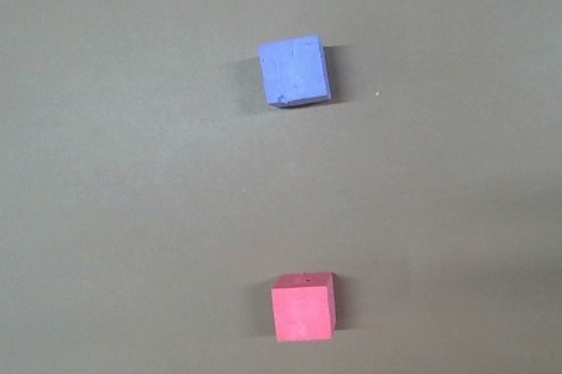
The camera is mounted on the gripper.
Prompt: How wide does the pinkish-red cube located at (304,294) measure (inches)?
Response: 2.5

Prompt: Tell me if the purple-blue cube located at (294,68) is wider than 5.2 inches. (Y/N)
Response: N.

